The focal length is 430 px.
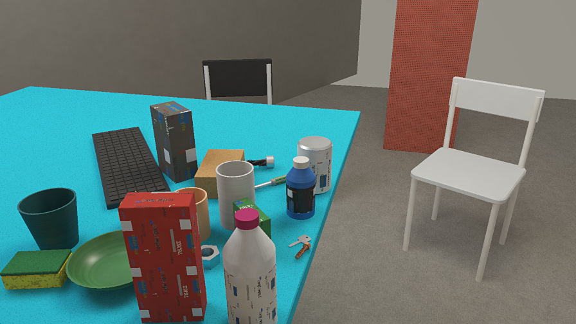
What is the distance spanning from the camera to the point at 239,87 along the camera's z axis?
104.42 inches

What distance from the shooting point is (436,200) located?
2461 mm

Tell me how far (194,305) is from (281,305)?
0.414 ft

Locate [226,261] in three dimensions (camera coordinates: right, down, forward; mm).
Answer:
(-76, 123, 527)

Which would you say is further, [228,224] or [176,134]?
[176,134]

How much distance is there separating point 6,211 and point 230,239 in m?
0.60

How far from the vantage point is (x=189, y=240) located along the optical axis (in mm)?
538

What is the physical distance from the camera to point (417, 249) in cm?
226.4

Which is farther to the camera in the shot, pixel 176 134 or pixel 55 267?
pixel 176 134

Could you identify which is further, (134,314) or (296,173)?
(296,173)

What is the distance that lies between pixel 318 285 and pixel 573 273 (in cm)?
125.6

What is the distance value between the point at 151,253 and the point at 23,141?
0.89 m

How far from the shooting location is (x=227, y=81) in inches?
103.55

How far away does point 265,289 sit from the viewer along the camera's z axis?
0.54 meters

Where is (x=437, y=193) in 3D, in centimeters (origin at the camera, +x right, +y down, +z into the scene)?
(85.8, 18.3, 244.3)

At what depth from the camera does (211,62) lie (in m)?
2.57

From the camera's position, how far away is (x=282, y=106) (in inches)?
57.66

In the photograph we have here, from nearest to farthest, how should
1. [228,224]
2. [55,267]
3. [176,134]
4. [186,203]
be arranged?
[186,203] → [55,267] → [228,224] → [176,134]

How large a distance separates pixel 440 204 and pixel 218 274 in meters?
2.26

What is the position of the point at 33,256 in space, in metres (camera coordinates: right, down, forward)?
(-0.407, 0.151, 0.681)

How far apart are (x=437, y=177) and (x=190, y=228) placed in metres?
1.71

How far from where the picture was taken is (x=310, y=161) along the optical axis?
87.8 cm

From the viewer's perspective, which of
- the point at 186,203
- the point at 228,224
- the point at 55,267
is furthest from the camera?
the point at 228,224
